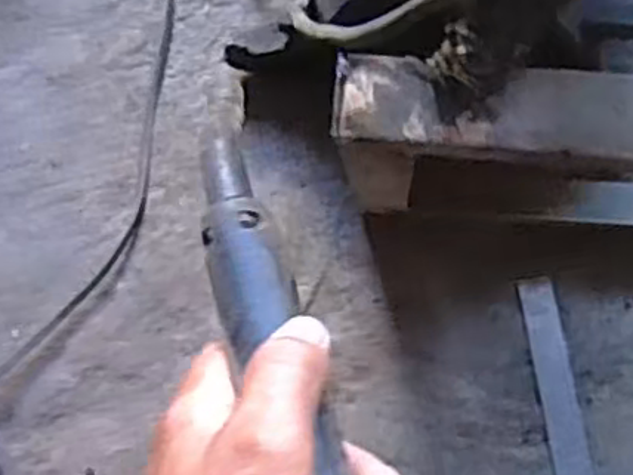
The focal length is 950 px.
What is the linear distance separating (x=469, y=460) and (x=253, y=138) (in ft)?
1.02

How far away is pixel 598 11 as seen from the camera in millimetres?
673

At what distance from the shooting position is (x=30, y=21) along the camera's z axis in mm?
850

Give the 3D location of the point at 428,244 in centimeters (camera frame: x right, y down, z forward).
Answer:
(8.8, 0.5, 75.2)

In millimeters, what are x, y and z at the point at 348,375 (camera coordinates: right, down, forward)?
(24, 105, 735)

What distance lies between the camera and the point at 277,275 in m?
0.35

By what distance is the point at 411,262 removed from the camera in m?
0.75

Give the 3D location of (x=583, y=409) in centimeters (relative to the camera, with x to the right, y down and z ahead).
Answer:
(20.3, 13.0, 73.0)

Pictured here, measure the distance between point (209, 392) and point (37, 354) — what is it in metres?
0.47

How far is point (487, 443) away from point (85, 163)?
400 mm

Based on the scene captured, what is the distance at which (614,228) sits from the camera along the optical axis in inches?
29.79

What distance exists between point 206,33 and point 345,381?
33.1cm

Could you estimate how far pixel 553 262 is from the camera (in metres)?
0.75

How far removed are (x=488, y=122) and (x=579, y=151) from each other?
41 mm

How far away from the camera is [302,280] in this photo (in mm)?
757

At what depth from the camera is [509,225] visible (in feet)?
2.48

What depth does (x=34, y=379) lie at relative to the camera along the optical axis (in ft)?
2.48
